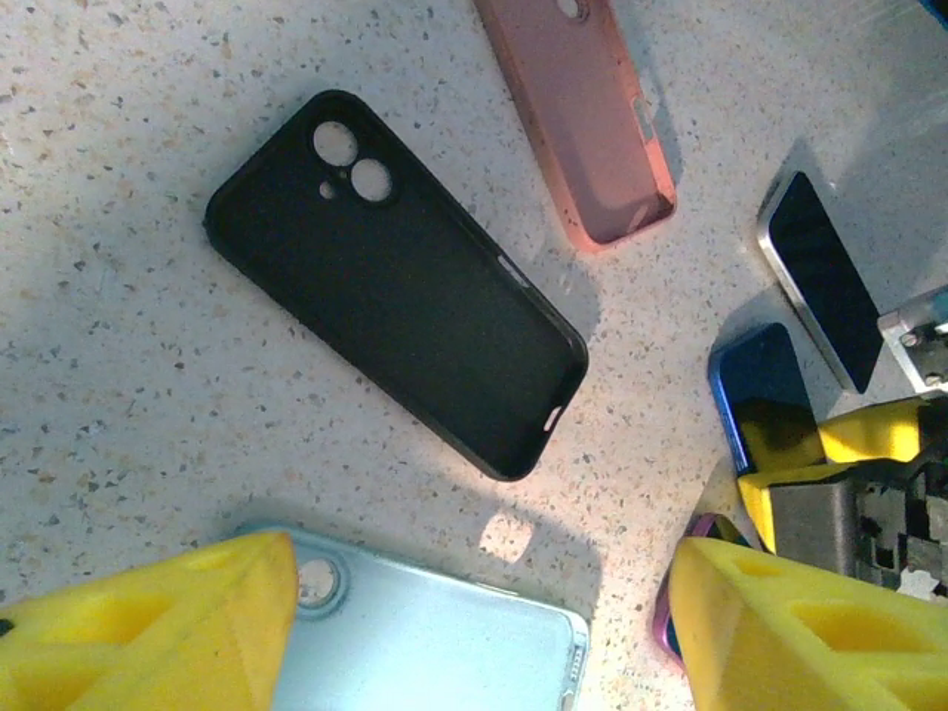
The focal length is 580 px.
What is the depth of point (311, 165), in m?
0.199
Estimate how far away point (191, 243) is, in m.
0.179
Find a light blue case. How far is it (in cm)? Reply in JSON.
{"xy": [430, 645], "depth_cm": 20.2}
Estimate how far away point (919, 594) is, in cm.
23.5
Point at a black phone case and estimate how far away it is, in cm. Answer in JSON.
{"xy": [393, 282], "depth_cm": 21.1}
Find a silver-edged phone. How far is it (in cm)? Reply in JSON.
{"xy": [822, 274], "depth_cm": 36.6}
